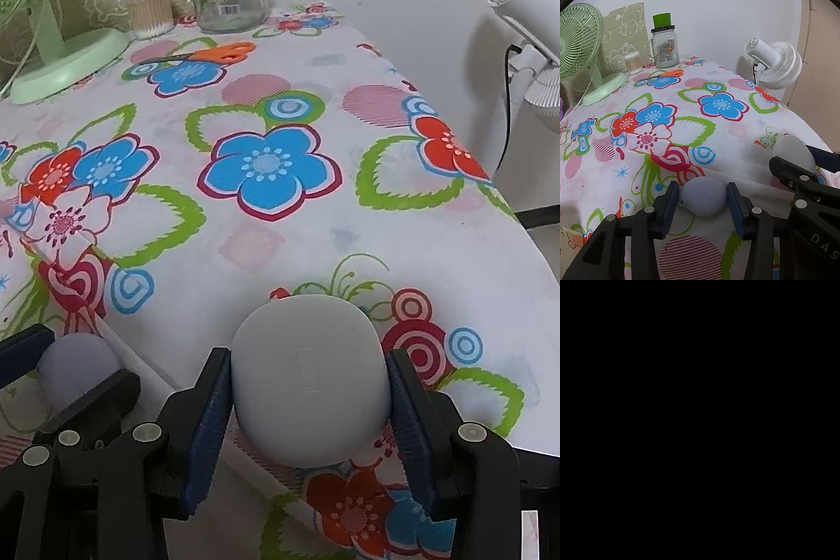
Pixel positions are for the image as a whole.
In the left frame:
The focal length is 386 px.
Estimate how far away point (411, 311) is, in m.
0.155
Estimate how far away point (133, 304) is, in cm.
16.2
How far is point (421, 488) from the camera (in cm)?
7.0
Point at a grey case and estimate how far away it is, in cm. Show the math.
Position in the image: (309, 385)
Edge pixels: (234, 396), (386, 366)
Apparent size = sqrt((386 - 234)**2 + (396 - 366)**2) = 155 px
Physical size ~ 4.4 cm
Distance = focal length * physical size / apparent size = 386 * 4.4 / 155 = 11.0 cm
